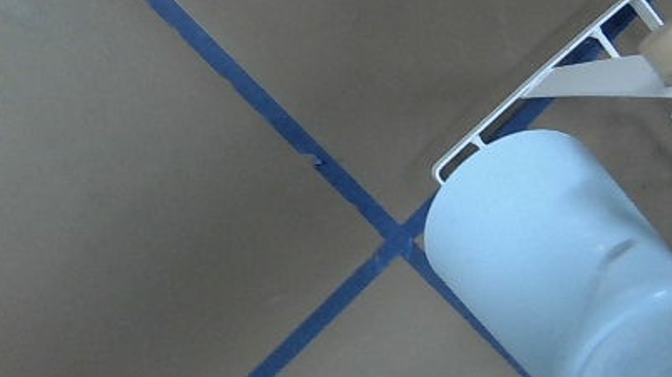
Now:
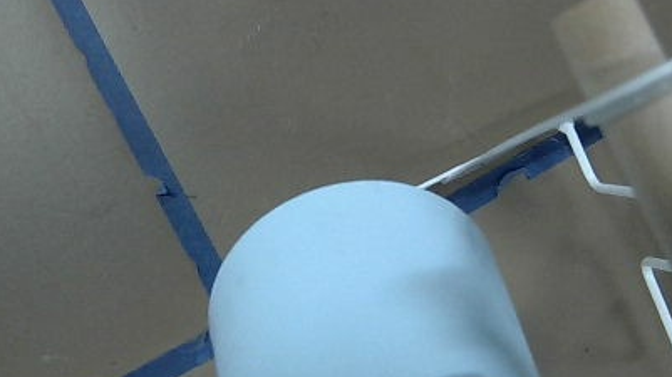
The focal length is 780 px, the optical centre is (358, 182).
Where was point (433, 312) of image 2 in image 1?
[589, 211]
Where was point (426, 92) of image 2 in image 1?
[486, 34]
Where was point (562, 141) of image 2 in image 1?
[593, 42]
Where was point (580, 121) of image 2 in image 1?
[605, 25]
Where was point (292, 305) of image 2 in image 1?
[500, 228]
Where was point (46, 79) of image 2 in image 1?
[207, 106]
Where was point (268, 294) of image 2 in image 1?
[479, 225]
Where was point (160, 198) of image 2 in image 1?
[317, 167]
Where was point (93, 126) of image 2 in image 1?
[252, 130]
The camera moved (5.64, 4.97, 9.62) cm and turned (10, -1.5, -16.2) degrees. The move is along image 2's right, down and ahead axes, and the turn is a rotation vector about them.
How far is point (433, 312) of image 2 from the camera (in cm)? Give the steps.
Same point in image 1: (589, 211)
Lens distortion: small
Corrected for the turn = (589, 211) rotated by (-10, 1.5, 16.2) degrees = (581, 418)
Parallax in x = 581 - 433 = 148 px
Pixels from centre = 581 - 358 = 223 px
Depth = (focal length * move right - pixels from centre * move ahead) / parallax = (780 * 5.64 - 223 * 9.62) / 148 = (4399.2 - 2145.26) / 148 = 2253.94 / 148 = 15.2 cm
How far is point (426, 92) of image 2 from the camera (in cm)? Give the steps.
Same point in image 1: (486, 34)
Lens distortion: small
Corrected for the turn = (486, 34) rotated by (-10, 1.5, 16.2) degrees = (522, 214)
Parallax in y = 214 - 92 = 122 px
Pixels from centre = 214 - 182 = 32 px
Depth = (focal length * move down - pixels from centre * move ahead) / parallax = (780 * 4.97 - 32 * 9.62) / 122 = (3876.6 - 307.84) / 122 = 3568.76 / 122 = 29.3 cm
